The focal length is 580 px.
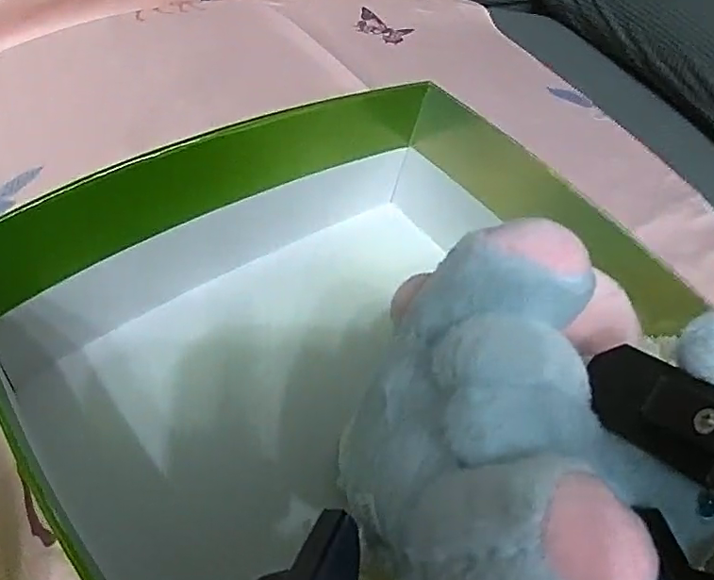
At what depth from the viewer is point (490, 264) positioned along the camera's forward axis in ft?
0.393

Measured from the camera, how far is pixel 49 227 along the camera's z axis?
16.3 cm

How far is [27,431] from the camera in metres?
0.180

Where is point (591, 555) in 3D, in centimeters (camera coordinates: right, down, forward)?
(3.4, 4.0, 7.5)

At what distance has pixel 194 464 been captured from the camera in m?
0.185

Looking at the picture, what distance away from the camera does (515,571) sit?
0.079 m

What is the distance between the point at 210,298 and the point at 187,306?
1.0 cm

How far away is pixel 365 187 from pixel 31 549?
0.204 meters

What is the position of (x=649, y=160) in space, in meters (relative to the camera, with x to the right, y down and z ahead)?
(0.233, -0.114, 0.426)

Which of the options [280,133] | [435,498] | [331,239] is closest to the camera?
[435,498]

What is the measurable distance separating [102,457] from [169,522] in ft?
0.111

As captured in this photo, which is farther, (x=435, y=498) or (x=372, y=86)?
(x=372, y=86)

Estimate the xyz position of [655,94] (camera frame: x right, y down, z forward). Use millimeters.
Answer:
(318, -231, 560)

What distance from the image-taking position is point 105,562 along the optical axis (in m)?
0.157

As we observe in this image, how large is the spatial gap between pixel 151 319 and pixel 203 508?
79mm

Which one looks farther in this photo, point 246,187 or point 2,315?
point 246,187

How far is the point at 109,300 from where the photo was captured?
0.661ft

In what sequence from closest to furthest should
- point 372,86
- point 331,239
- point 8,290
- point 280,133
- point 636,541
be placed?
1. point 636,541
2. point 8,290
3. point 280,133
4. point 331,239
5. point 372,86

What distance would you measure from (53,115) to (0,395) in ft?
0.783

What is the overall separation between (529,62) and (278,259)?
1.214 feet

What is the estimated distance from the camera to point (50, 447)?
0.587 feet

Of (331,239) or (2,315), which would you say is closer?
(2,315)

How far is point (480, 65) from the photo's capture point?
459 millimetres
